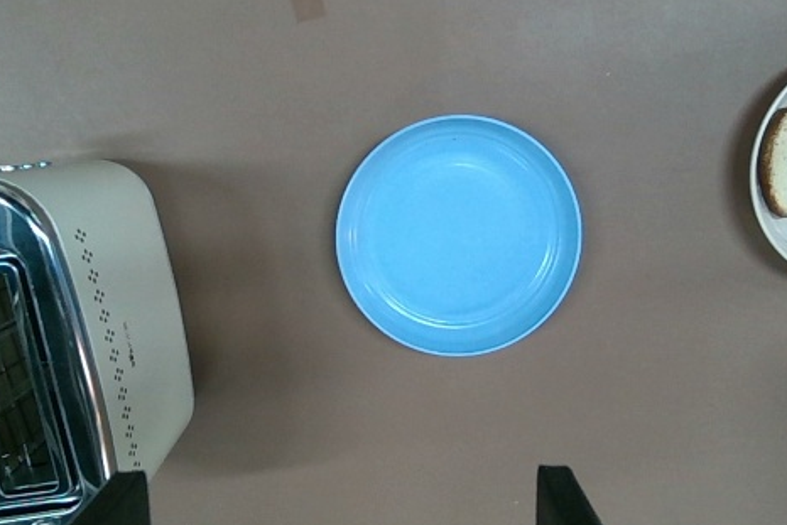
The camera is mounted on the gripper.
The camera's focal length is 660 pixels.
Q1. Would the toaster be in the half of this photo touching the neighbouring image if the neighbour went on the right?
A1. no

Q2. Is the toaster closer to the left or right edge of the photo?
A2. left

